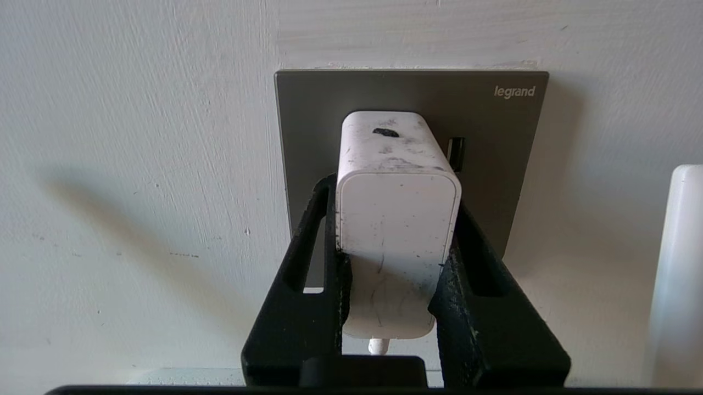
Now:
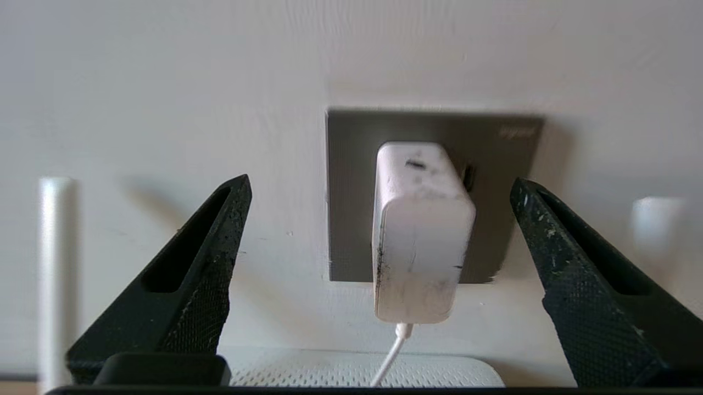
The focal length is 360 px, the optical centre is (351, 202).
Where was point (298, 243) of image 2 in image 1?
[258, 243]
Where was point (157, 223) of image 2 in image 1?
[82, 222]
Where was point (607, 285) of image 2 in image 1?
on the gripper
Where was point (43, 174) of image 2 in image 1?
out of view
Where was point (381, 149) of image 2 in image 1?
[346, 119]
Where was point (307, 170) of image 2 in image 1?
[261, 152]
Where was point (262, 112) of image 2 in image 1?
[199, 79]
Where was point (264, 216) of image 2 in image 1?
[214, 211]
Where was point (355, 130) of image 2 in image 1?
[313, 97]
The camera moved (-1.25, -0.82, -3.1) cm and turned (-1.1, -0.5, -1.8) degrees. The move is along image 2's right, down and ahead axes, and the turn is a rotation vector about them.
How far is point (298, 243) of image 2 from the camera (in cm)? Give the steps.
Same point in image 1: (258, 243)
Lens distortion: small
Corrected for the turn = (258, 243) rotated by (1.1, 0.5, 1.8) degrees = (260, 233)
Shift in x = 260 − 298 = -38 px
Pixels from centre = 260 − 351 = -91 px
Depth = (focal length × move right − pixels from centre × move ahead) ÷ shift = (360 × (-1.25) − (-91) × (-3.1)) ÷ (-38) = (-450 − 282.1) ÷ (-38) = -732.1 ÷ (-38) = 19.3 cm
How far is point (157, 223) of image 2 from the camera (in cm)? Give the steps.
Same point in image 1: (82, 222)
Lens distortion: small
Corrected for the turn = (82, 222) rotated by (1.1, 0.5, 1.8) degrees = (87, 207)
Shift in x = 87 − 157 = -70 px
Pixels from centre = 87 − 351 = -264 px
Depth = (focal length × move right − pixels from centre × move ahead) ÷ shift = (360 × (-1.25) − (-264) × (-3.1)) ÷ (-70) = (-450 − 818.4) ÷ (-70) = -1268.4 ÷ (-70) = 18.1 cm
